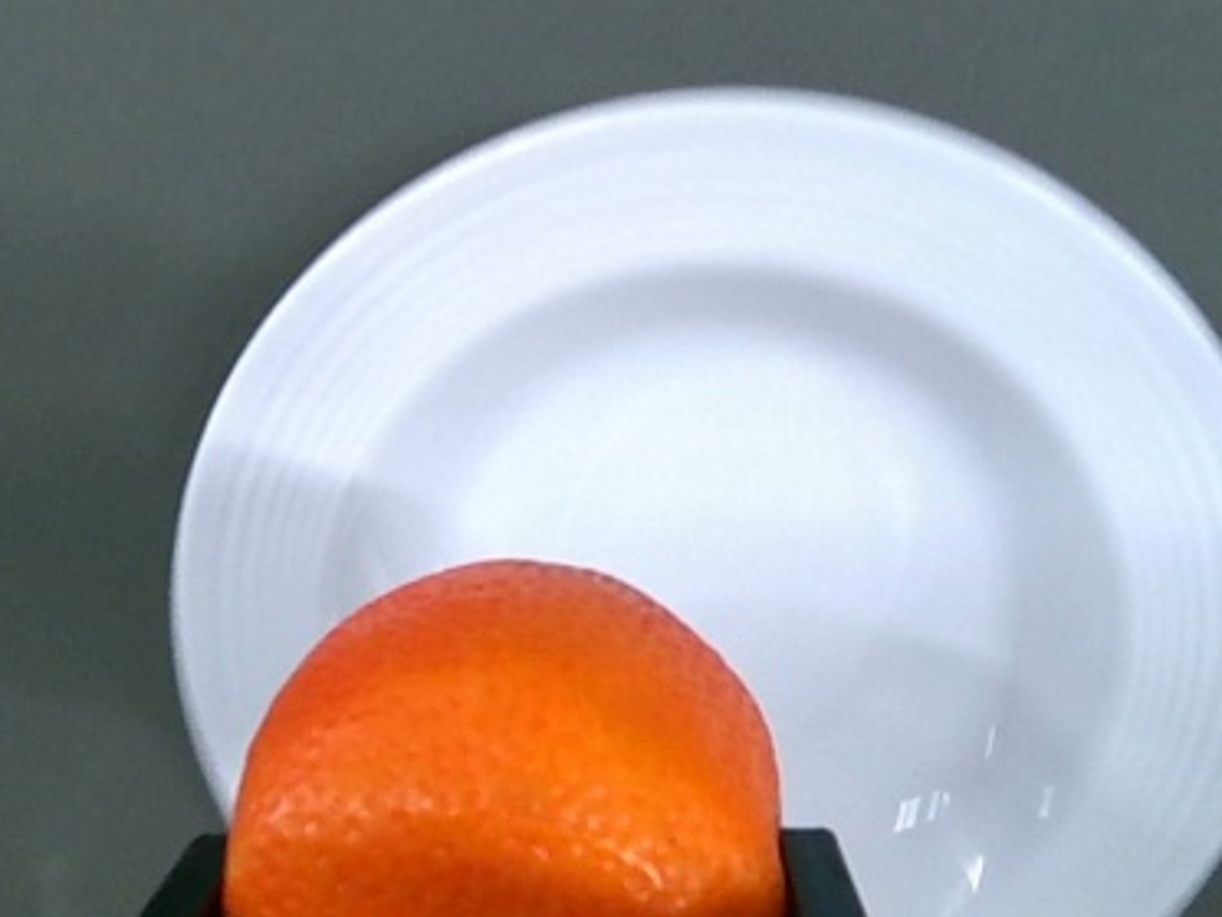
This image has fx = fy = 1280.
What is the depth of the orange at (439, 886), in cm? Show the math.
Real span ≈ 6.0 cm
Edge pixels: (224, 905), (780, 858)
Span in the image = √((780 − 224)² + (905 − 858)²) = 558 px
Depth = focal length × real span ÷ span in the image = 1280 × 6.0 ÷ 558 = 13.8 cm
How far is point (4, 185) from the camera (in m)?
0.267
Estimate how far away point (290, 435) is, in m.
0.245
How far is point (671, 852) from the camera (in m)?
0.130
